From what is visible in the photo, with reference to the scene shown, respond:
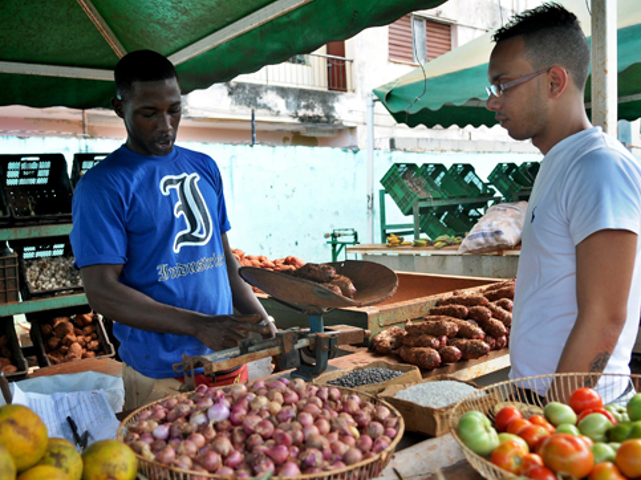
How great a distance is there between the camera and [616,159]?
1.61m

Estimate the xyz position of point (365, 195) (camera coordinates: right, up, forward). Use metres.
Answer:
(0.99, 0.97, 12.47)

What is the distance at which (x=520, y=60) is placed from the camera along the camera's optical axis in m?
1.85

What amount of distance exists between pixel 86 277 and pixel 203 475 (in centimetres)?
122

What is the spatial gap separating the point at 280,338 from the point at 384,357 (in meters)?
1.53

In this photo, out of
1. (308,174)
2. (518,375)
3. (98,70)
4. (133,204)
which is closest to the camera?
(518,375)

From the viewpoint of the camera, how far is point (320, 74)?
50.0ft

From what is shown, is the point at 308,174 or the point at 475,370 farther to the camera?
the point at 308,174

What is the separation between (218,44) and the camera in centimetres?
360

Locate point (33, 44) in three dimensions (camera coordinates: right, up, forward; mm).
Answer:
(-1791, 1222, 3523)

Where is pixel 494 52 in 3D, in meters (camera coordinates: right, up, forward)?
(0.59, 0.64, 1.95)

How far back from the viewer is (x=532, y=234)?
1.81 meters

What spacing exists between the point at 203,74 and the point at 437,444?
3144 millimetres

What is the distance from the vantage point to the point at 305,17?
3218mm

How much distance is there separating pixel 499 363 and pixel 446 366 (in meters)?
0.45

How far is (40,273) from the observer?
446 centimetres

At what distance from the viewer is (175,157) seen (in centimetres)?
250

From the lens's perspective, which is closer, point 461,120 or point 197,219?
point 197,219

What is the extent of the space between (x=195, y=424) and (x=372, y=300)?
1.32 meters

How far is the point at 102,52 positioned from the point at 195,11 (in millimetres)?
951

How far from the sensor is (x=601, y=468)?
1068mm

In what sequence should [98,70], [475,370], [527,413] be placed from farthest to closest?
[98,70] → [475,370] → [527,413]

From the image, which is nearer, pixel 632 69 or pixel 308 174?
pixel 632 69
